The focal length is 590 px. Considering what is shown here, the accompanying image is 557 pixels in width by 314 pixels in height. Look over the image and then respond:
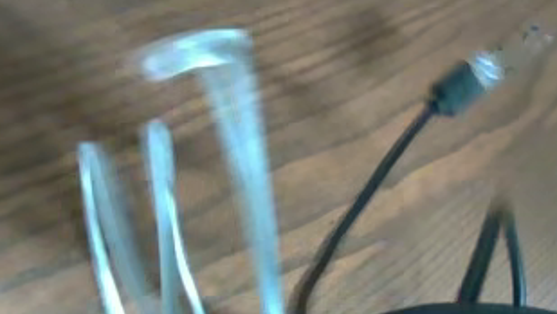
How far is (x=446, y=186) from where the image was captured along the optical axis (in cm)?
28.7

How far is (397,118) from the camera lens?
0.918 feet

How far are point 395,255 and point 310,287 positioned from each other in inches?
1.91

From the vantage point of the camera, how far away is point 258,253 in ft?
0.725

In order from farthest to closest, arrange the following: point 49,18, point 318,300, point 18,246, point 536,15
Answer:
point 536,15
point 318,300
point 49,18
point 18,246

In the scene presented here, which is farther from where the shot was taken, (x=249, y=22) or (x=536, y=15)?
(x=536, y=15)

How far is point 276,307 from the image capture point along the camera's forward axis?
219 mm

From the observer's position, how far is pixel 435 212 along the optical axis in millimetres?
279

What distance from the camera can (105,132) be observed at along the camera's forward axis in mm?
208

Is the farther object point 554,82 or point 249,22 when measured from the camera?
point 554,82

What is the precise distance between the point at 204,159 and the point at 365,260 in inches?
3.29

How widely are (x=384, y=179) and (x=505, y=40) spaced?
0.128m

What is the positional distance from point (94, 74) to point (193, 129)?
0.040 m

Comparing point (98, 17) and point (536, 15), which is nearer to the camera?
point (98, 17)

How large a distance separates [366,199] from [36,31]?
0.146m

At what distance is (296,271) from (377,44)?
11.7 centimetres

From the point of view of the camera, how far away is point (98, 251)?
19.7cm

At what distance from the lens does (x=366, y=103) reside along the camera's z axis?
0.891ft

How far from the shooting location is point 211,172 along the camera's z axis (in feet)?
0.737

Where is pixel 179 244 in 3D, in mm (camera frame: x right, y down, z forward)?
(-36, 32, 211)

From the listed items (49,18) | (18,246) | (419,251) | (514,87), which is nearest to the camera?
(18,246)

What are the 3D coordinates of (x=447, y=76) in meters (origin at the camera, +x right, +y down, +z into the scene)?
(0.087, -0.040, 0.304)

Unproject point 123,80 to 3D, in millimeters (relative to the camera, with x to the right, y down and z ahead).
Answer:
(-56, -27, 216)
